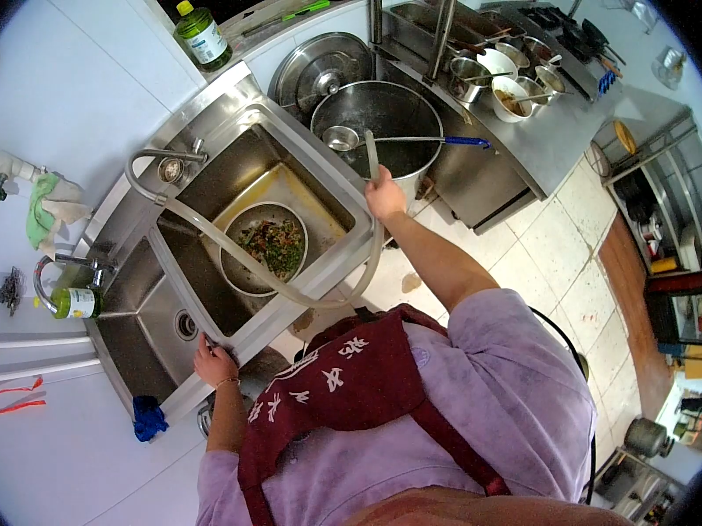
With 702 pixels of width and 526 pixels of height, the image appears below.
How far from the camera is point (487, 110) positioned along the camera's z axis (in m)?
0.703

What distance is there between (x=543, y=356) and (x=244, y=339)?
1.837 ft

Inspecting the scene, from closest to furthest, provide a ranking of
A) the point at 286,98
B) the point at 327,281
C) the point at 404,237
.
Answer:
the point at 404,237 < the point at 327,281 < the point at 286,98

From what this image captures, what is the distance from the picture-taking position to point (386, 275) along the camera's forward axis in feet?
4.476

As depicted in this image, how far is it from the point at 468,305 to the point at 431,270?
0.115 m

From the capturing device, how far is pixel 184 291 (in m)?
0.572

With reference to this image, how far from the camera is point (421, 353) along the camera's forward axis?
24.5 cm

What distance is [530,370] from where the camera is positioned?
17.0 cm

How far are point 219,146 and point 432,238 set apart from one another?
58.8cm

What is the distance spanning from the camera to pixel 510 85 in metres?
0.622

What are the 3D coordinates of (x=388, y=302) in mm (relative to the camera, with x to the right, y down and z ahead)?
(200, 211, 1428)

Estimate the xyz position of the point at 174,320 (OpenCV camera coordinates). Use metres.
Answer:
(-0.649, 0.205, 0.824)

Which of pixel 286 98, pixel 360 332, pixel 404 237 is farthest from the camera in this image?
pixel 286 98

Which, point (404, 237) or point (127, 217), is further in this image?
point (127, 217)

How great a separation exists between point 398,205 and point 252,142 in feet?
1.550

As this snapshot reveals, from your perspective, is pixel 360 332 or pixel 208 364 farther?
pixel 208 364

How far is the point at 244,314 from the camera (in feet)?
2.657

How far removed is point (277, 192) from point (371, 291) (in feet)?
2.466

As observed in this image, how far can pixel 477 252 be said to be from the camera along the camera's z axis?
1.441 m

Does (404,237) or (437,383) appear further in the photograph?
(404,237)

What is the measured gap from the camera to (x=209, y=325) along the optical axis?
0.557 meters

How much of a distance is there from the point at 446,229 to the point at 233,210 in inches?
44.78

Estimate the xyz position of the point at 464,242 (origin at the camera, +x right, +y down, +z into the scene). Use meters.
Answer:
(0.646, -0.119, 1.443)
